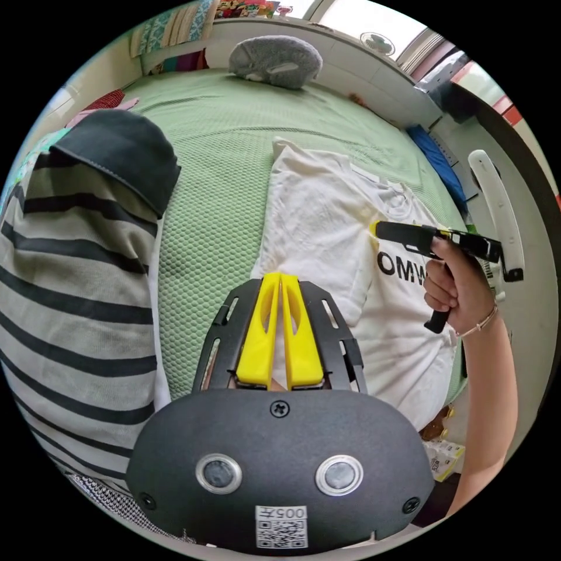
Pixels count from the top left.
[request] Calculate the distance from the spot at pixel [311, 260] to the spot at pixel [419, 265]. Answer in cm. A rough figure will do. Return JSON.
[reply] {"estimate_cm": 27}
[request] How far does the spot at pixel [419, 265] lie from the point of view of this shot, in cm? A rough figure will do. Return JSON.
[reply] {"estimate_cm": 28}
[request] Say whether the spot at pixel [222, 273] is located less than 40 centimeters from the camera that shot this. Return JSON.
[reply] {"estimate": true}
